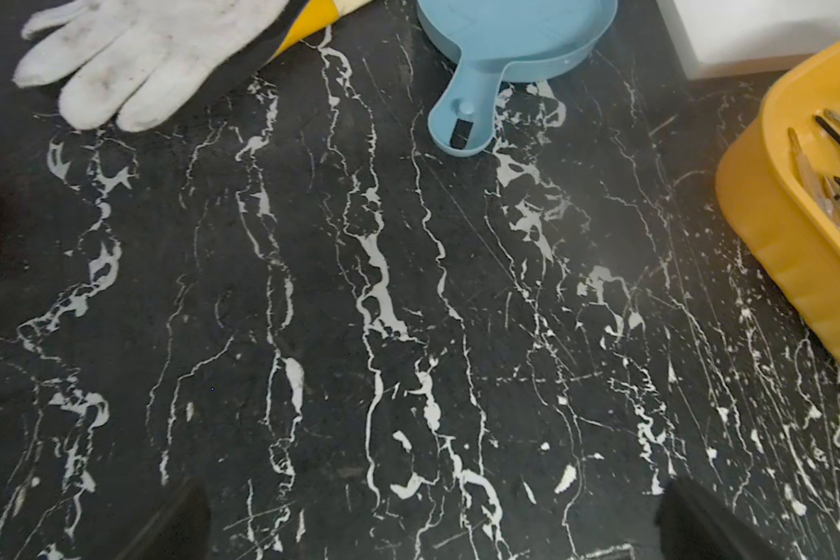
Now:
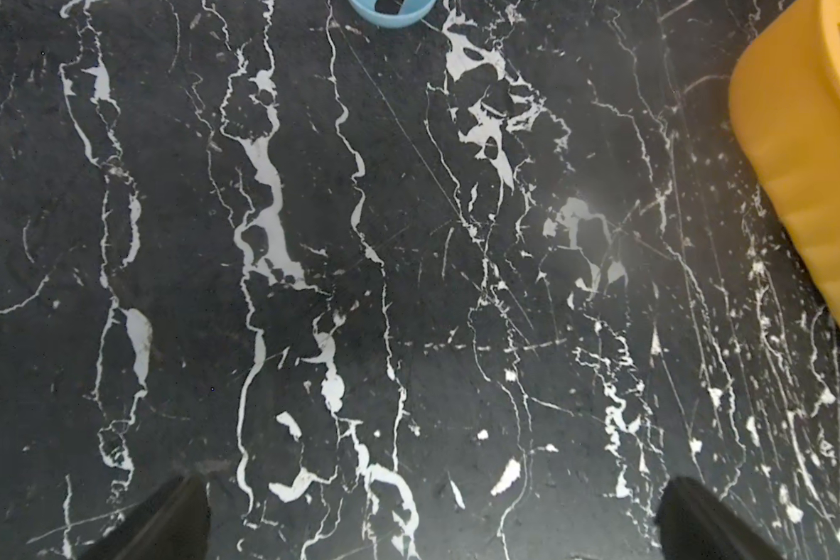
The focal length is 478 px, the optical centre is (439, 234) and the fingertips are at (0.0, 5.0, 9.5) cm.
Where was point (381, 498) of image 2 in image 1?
[473, 495]
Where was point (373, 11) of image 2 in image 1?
[449, 146]
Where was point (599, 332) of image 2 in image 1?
[627, 366]
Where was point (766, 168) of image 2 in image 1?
[754, 239]
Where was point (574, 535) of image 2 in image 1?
[622, 525]
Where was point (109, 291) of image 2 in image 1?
[274, 346]
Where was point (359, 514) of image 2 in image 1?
[457, 508]
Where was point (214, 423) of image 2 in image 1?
[349, 440]
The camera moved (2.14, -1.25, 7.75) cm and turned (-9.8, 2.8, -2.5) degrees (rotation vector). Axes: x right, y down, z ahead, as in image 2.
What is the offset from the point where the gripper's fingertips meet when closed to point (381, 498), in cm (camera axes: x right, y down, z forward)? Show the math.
In image 1: (473, 495)
Lens distortion: small
With the camera's turn undone = (473, 495) rotated by (9.8, -2.8, 2.5) degrees = (439, 397)
Disparity in y = 397 - 498 = -101 px
Pixels from centre = 397 - 234 = 163 px
Depth = (focal length * move down - pixels from centre * move ahead) / disparity = (478 * (-1.25) - 163 * 7.75) / (-101) = (-597.5 - 1263.25) / (-101) = -1860.75 / (-101) = 18.4 cm
Right of the camera ~ -2.2 cm
Down from the camera ~ 9.5 cm
Offset = (right, down, depth) - fingertips = (-2.2, 9.5, 18.4) - (0.0, 5.0, 9.5) = (-2.2, 4.5, 8.9) cm
Between the fingers? no
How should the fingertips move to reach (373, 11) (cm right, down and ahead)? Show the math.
In image 1: (449, 146)
Lens distortion: small
With the camera's turn undone = (449, 146) rotated by (9.8, -2.8, 2.5) degrees = (431, 58)
Disparity in x = 431 - 373 = 58 px
Pixels from centre = 431 - 439 = -8 px
Depth = (focal length * move right - pixels from centre * move ahead) / disparity = (478 * 2.14 - (-8) * 7.75) / 58 = (1022.92 - (-62)) / 58 = 1084.92 / 58 = 18.7 cm
Right of the camera ~ -2.6 cm
Down from the camera ~ -8.2 cm
Offset = (right, down, depth) - fingertips = (-2.6, -8.2, 18.7) - (0.0, 5.0, 9.5) = (-2.6, -13.2, 9.2) cm
Between the fingers? no
